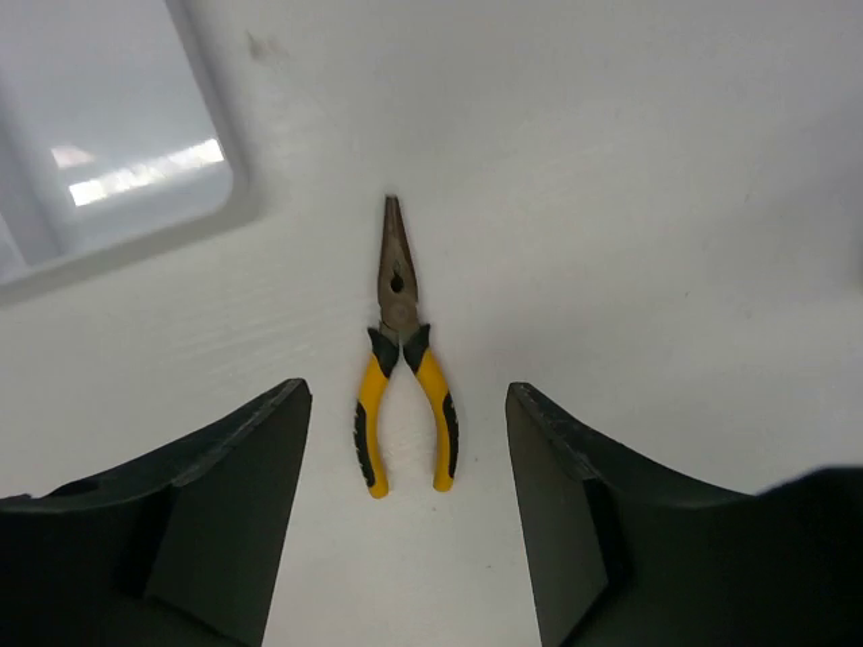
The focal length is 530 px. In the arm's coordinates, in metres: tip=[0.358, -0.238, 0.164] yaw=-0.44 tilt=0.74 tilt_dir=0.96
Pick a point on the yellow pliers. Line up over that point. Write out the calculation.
Yellow pliers: pixel (397, 276)
Going straight down, the gripper lands at: (379, 325)
Offset right in the image ≈ 0.010 m
Offset up in the image ≈ 0.026 m
Image right, in the arm's axes = (cos(yaw), sin(yaw)) = (cos(-0.44), sin(-0.44)) = (0.905, -0.426)
Image up, in the arm's axes = (-sin(yaw), cos(yaw)) = (0.426, 0.905)
Move = offset right × image right + offset up × image up = 0.010 × (0.905, -0.426) + 0.026 × (0.426, 0.905) = (0.020, 0.019) m
Goal = tip + move = (0.358, -0.238) + (0.020, 0.019) = (0.378, -0.219) m
Length of the move = √(0.020² + 0.019²) = 0.028 m
Lined up already (within 0.02 m)? 0.028 ≥ 0.02, so no
